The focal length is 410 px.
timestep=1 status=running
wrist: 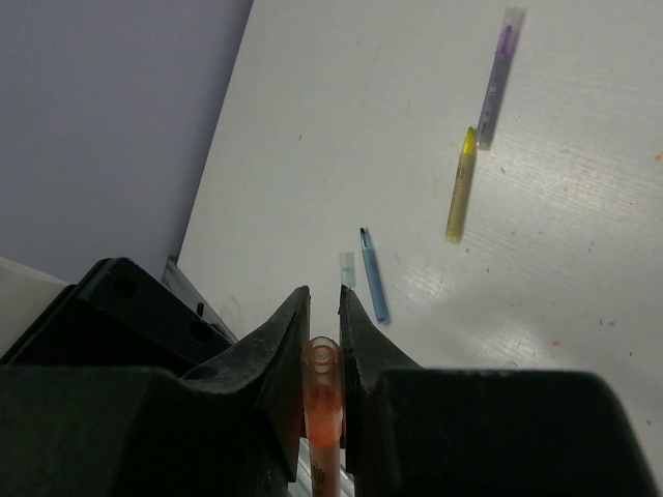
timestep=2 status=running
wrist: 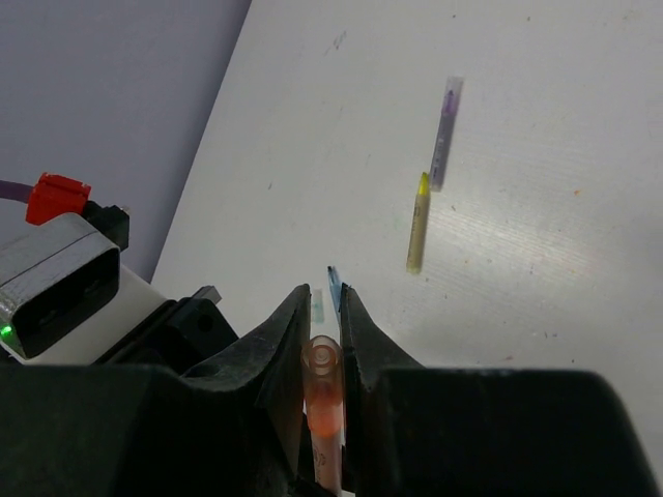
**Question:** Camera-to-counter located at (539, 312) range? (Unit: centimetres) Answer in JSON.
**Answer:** {"value_cm": 34.1}

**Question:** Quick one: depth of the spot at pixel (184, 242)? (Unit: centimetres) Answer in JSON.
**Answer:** {"value_cm": 69.0}

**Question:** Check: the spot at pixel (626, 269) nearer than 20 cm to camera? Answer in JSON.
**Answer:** {"value": false}

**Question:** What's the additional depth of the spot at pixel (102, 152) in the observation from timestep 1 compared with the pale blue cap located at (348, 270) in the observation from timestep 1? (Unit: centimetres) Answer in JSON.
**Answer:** {"value_cm": 15.5}

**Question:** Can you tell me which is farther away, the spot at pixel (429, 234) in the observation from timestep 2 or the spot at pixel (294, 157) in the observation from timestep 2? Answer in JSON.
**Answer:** {"value": "spot at pixel (294, 157) in the observation from timestep 2"}

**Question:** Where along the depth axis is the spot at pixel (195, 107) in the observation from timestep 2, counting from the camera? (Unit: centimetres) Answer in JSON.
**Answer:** {"value_cm": 72.0}

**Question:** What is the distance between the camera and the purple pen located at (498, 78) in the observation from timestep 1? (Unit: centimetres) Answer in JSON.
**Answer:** {"value_cm": 35.6}

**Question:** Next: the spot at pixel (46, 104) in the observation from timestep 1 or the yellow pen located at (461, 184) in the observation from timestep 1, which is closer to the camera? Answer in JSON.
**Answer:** {"value": "yellow pen located at (461, 184) in the observation from timestep 1"}

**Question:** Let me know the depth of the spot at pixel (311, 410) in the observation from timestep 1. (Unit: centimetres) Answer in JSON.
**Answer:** {"value_cm": 12.6}

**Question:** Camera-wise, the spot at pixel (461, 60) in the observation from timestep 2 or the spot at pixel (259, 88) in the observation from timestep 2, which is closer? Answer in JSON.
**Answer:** {"value": "spot at pixel (461, 60) in the observation from timestep 2"}

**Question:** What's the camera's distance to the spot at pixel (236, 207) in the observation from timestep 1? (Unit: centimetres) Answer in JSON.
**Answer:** {"value_cm": 63.1}

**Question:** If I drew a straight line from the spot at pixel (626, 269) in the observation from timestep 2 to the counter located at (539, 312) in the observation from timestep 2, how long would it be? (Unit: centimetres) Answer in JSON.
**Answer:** {"value_cm": 7.1}

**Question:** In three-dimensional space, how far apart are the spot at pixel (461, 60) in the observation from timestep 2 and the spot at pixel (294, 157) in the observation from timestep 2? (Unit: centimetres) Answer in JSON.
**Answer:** {"value_cm": 24.2}

